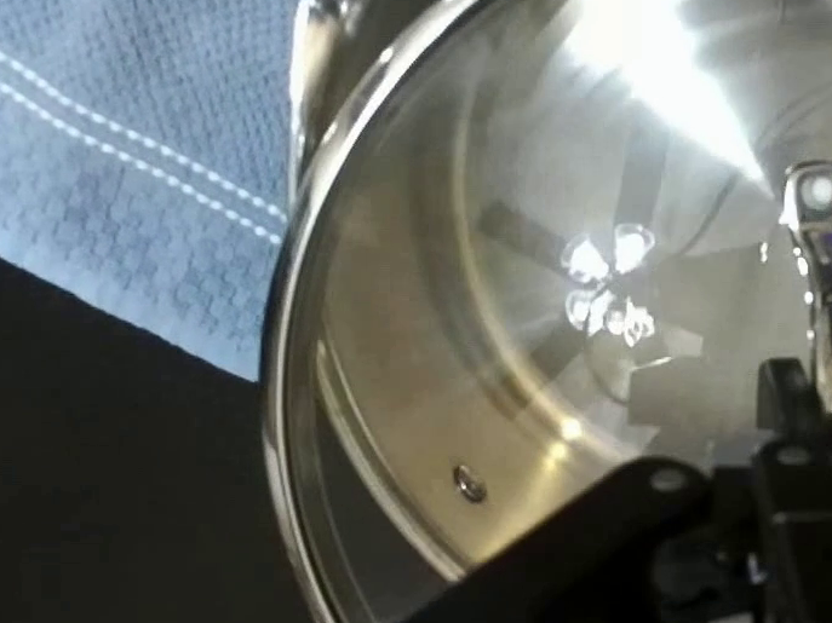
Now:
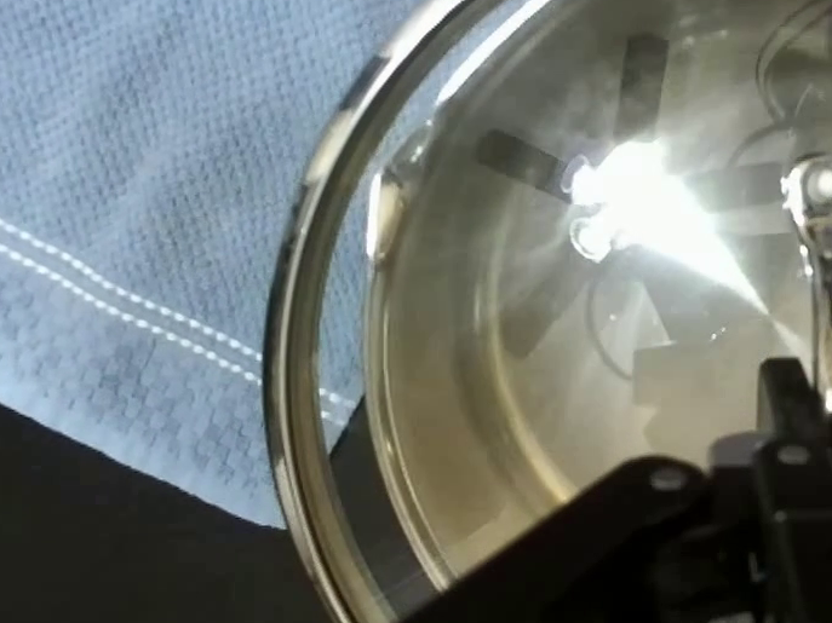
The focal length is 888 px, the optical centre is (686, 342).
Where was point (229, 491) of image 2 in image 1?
[214, 343]
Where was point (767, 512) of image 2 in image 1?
on the gripper
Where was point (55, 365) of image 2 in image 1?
[13, 193]
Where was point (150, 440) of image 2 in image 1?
[125, 283]
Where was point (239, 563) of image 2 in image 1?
[228, 419]
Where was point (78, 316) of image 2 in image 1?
[34, 136]
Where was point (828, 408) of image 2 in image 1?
moved
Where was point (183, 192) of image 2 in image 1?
out of view
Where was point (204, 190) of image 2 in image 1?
out of view
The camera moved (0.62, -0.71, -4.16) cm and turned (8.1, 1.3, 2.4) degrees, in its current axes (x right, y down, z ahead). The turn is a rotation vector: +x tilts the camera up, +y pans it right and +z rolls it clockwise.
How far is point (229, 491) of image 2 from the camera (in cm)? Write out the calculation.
Match in image 1: (214, 343)
Lens distortion: small
Without the rotation = (214, 343) rotated by (-8.1, -1.3, -2.4) degrees = (185, 491)
Shift in x = 185 - 229 = -44 px
Pixels from centre = 185 - 686 = -501 px
Depth = (focal length × move right - pixels from centre × move ahead) / shift = (888 × 0.62 - (-501) × (-4.16)) / (-44) = (550.56 - 2084.16) / (-44) = -1533.6 / (-44) = 34.9 cm
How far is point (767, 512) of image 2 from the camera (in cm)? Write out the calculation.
Match in image 1: it moves with the camera, so can't triangulate
Estimated depth ≈ 11.3 cm
